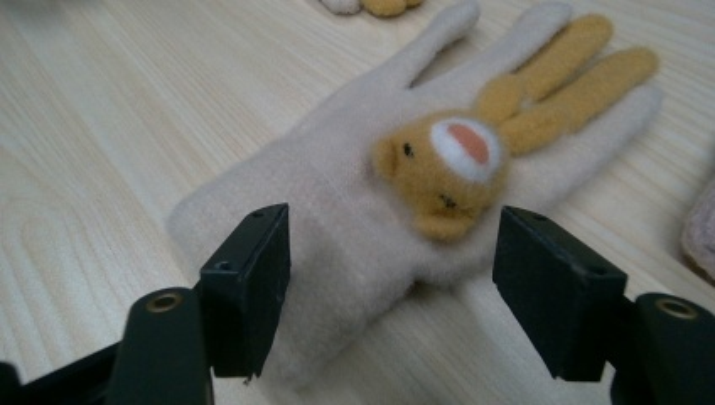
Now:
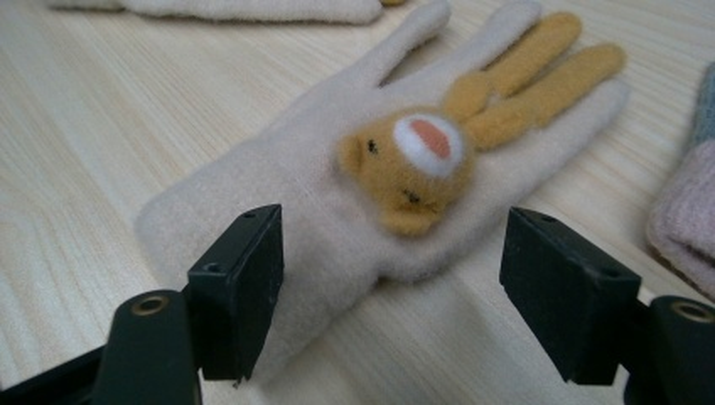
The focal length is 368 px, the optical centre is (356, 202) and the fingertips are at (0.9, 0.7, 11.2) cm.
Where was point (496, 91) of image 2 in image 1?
[528, 95]
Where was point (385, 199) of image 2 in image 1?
[420, 204]
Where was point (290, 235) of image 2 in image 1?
[325, 237]
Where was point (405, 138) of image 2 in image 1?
[444, 143]
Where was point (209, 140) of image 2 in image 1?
[237, 139]
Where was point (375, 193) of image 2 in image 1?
[409, 196]
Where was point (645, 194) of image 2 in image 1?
[677, 202]
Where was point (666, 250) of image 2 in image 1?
[704, 260]
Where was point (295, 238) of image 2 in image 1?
[330, 241]
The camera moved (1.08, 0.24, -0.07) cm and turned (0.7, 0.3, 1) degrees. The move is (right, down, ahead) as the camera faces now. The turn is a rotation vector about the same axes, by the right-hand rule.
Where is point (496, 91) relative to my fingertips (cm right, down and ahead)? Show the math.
Same point in image 1: (528, 95)
Lens distortion: small
With the camera's turn undone = (528, 95) rotated by (-0.7, -0.3, -1) degrees = (523, 97)
Shift in x = 523 - 496 = 27 px
Pixels from centre = 523 - 356 = 167 px
Depth = (focal length * move right - pixels from centre * move ahead) / shift = (368 * 1.08 - 167 * (-0.07)) / 27 = (397.44 - (-11.69)) / 27 = 409.13 / 27 = 15.2 cm
Right of the camera = (x - centre x) * depth / focal length = (496 - 356) * 15.2 / 368 = 5.8 cm
Down from the camera = (y - centre y) * depth / focal length = (91 - 202) * 15.2 / 368 = -4.6 cm
From the fingertips = (right, down, depth) - fingertips = (5.8, -4.6, 15.2) - (0.9, 0.7, 11.2) = (4.9, -5.3, 4.0) cm
Between the fingers? no
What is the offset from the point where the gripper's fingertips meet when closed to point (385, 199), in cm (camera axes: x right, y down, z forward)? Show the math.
Same point in image 1: (420, 204)
Lens distortion: small
With the camera's turn undone = (420, 204) rotated by (-0.7, -0.3, -1) degrees = (418, 207)
Shift in x = 418 - 385 = 33 px
Pixels from centre = 418 - 356 = 62 px
Depth = (focal length * move right - pixels from centre * move ahead) / shift = (368 * 1.08 - 62 * (-0.07)) / 33 = (397.44 - (-4.34)) / 33 = 401.78 / 33 = 12.2 cm
Right of the camera = (x - centre x) * depth / focal length = (385 - 356) * 12.2 / 368 = 1.0 cm
Down from the camera = (y - centre y) * depth / focal length = (199 - 202) * 12.2 / 368 = -0.1 cm
From the fingertips = (right, down, depth) - fingertips = (1.0, -0.1, 12.2) - (0.9, 0.7, 11.2) = (0.1, -0.8, 1.0) cm
Between the fingers? maybe
